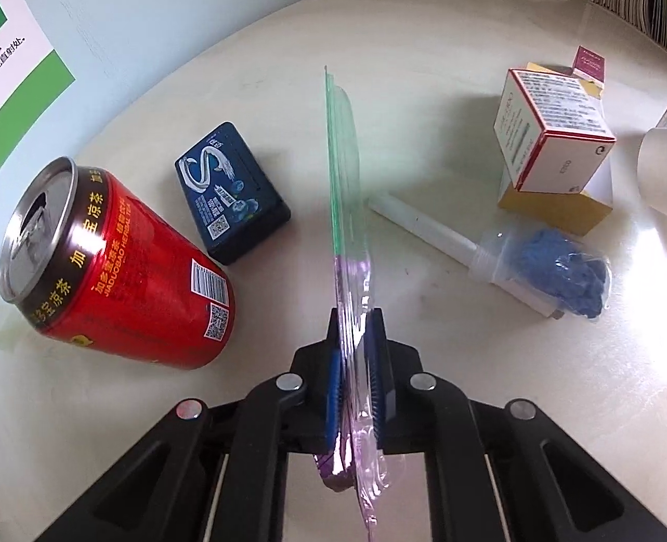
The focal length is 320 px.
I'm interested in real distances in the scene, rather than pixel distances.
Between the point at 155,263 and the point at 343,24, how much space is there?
30.7 cm

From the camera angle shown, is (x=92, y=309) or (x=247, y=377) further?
(x=247, y=377)

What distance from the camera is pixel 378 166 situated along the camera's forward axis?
186 millimetres

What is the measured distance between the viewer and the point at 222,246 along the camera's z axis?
0.539ft

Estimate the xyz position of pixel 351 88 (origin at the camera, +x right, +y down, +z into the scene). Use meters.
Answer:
(0.012, -0.140, 0.218)

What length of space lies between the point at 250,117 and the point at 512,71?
0.625 ft

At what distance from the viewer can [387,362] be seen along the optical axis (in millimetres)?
87

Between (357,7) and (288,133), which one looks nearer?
(288,133)

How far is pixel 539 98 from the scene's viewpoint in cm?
9.5

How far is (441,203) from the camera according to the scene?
17.0 cm

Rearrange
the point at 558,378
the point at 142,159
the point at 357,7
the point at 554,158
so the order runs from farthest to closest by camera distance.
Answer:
the point at 357,7 > the point at 142,159 > the point at 558,378 > the point at 554,158

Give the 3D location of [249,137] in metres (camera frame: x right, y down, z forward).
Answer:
(-0.063, -0.097, 0.216)

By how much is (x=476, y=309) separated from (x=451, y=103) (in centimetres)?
14.9

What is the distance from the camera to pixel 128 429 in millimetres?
154

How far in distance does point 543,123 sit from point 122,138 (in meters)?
0.352

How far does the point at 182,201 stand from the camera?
0.206 metres

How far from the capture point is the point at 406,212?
167 mm
